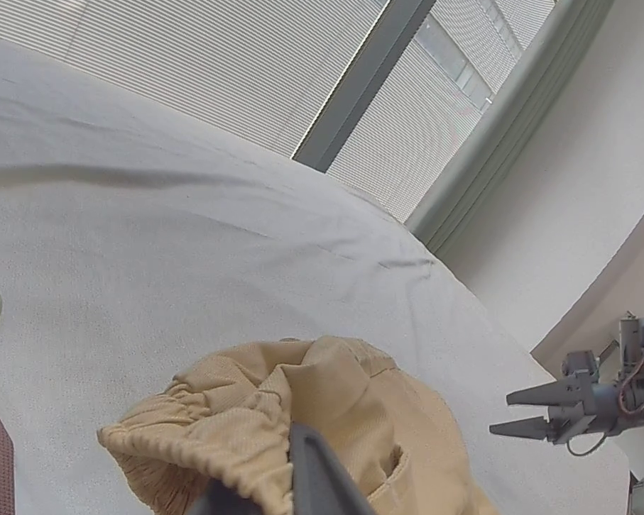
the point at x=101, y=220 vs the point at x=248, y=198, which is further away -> point at x=248, y=198
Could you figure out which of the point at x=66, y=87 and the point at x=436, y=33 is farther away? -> point at x=436, y=33
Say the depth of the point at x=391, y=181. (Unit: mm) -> 1810
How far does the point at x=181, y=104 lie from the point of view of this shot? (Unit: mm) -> 1161
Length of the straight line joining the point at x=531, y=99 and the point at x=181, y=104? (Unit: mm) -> 1775
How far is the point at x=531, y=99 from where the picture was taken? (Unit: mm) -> 1777
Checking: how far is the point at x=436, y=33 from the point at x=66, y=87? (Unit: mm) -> 1442
